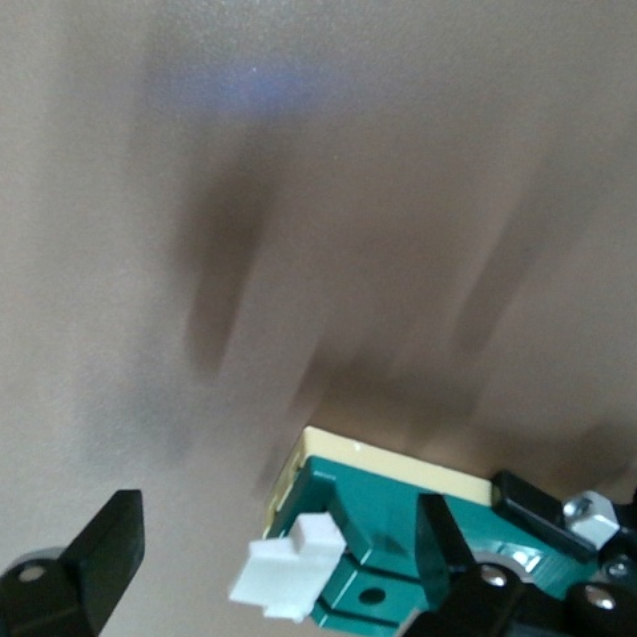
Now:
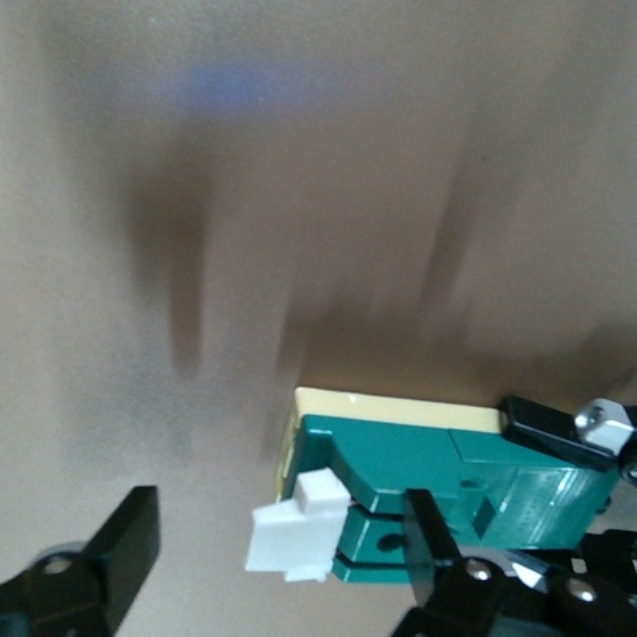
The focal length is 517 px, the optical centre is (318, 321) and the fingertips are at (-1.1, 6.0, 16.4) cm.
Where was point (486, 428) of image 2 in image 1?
[478, 499]
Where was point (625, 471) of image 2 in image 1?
[605, 567]
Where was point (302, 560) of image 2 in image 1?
[286, 598]
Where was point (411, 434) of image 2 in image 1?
[408, 492]
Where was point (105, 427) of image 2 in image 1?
[113, 429]
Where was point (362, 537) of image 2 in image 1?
[346, 587]
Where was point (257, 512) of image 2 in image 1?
[254, 544]
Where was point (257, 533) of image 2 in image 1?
[249, 566]
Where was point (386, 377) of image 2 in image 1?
[392, 431]
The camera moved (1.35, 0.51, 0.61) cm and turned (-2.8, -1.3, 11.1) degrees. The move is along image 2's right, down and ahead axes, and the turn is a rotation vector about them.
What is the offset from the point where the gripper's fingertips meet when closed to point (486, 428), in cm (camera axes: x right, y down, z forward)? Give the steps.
Match in image 1: (478, 499)
Lens distortion: small
Corrected for the turn = (478, 499) rotated by (2.8, 1.3, -11.1) degrees = (517, 438)
Parallax in x = 517 - 486 = 31 px
Pixels from centre = 517 - 318 = 199 px
Depth = (focal length * move right - pixels from centre * move ahead) / parallax = (517 * 1.35 - 199 * 0.61) / 31 = (697.95 - 121.39) / 31 = 576.56 / 31 = 18.6 cm
Right of the camera = (x - centre x) * depth / focal length = (486 - 318) * 18.6 / 517 = 6.0 cm
Down from the camera = (y - centre y) * depth / focal length = (428 - 321) * 18.6 / 517 = 3.8 cm
Offset = (right, down, depth) - fingertips = (6.0, 3.8, 18.6) - (-1.1, 6.0, 16.4) = (7.1, -2.2, 2.2) cm
Would the fingertips close on that exact spot? no
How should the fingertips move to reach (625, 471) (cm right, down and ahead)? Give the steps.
Match in image 1: (605, 567)
Lens distortion: small
Corrected for the turn = (605, 567) rotated by (2.8, 1.3, -11.1) degrees = (654, 480)
Parallax in x = 654 - 625 = 29 px
Pixels from centre = 654 - 318 = 336 px
Depth = (focal length * move right - pixels from centre * move ahead) / parallax = (517 * 1.35 - 336 * 0.61) / 29 = (697.95 - 204.96) / 29 = 492.99 / 29 = 17.0 cm
Right of the camera = (x - centre x) * depth / focal length = (625 - 318) * 17.0 / 517 = 10.1 cm
Down from the camera = (y - centre y) * depth / focal length = (471 - 321) * 17.0 / 517 = 4.9 cm
Offset = (right, down, depth) - fingertips = (10.1, 4.9, 17.0) - (-1.1, 6.0, 16.4) = (11.2, -1.1, 0.6) cm
Would the fingertips close on that exact spot? no
